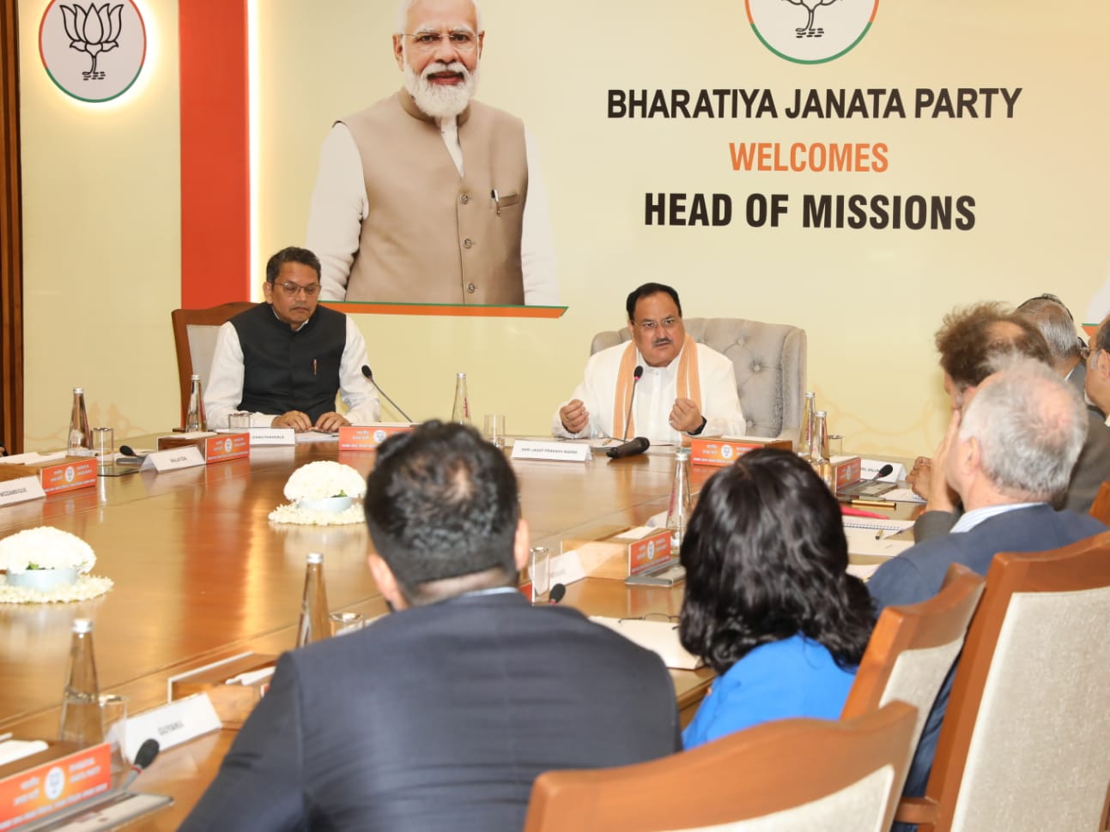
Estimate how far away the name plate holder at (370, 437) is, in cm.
417.6
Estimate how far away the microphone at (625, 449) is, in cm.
435.9
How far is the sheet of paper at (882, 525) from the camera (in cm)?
328.9
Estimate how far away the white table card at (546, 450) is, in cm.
429.3
